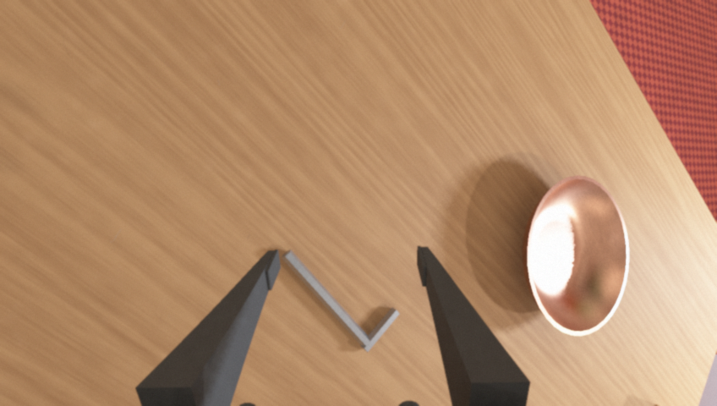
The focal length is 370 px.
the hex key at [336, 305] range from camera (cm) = 23.1
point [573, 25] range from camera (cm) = 35.8
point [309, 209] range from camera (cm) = 23.2
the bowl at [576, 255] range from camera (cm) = 34.0
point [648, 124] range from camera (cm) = 41.0
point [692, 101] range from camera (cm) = 181.9
